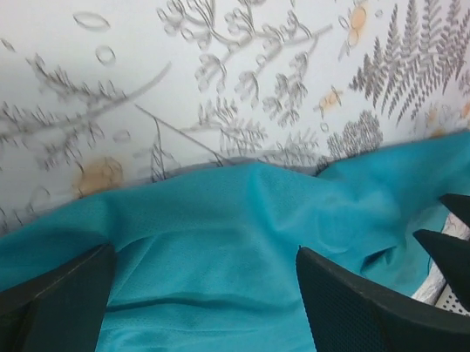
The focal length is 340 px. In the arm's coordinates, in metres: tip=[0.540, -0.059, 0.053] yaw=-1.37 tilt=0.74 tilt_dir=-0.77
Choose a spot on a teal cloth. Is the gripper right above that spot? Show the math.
Teal cloth: pixel (206, 339)
Spot straight below the gripper: (174, 231)
Gap right in the image ≈ 0.023 m
Gap up in the image ≈ -0.096 m
Image right, in the arm's axes = (cos(yaw), sin(yaw)) = (cos(-1.37), sin(-1.37)) = (0.199, -0.980)
Image up, in the arm's axes = (-sin(yaw), cos(yaw)) = (0.980, 0.199)
Move = gap right × image right + gap up × image up = 0.023 × (0.199, -0.980) + (-0.096) × (0.980, 0.199) = (-0.090, -0.042) m
Target = tip + move = (0.540, -0.059) + (-0.090, -0.042) = (0.450, -0.101) m
Distance to move = √((-0.090)² + (-0.042)²) = 0.099 m
Lined up (within 0.02 m)? 0.099 ≥ 0.02, so no
